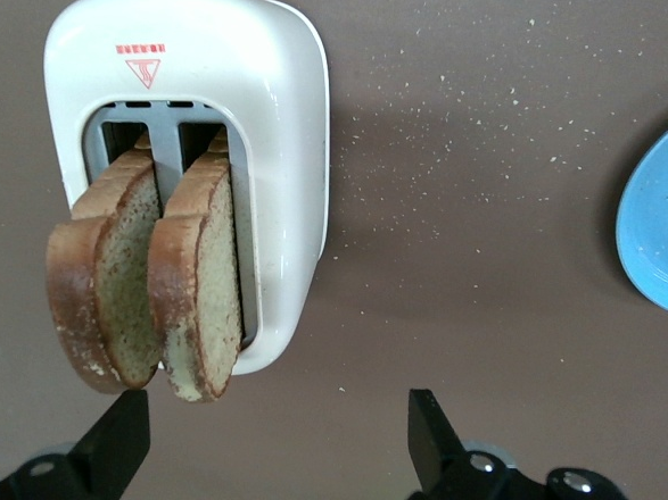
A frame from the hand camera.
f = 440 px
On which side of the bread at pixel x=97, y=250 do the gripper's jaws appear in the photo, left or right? Right.
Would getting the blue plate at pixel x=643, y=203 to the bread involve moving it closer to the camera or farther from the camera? Closer.
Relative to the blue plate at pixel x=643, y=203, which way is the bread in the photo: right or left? Left.
